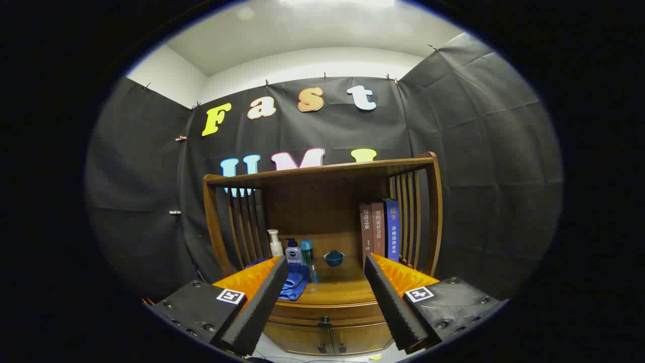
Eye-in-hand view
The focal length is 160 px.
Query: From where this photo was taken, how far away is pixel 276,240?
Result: 545mm
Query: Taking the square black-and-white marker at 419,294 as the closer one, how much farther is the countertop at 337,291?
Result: 318mm
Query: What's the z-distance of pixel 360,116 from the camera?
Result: 1031mm
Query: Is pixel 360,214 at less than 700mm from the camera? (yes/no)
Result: Yes
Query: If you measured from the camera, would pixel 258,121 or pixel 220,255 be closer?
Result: Pixel 220,255
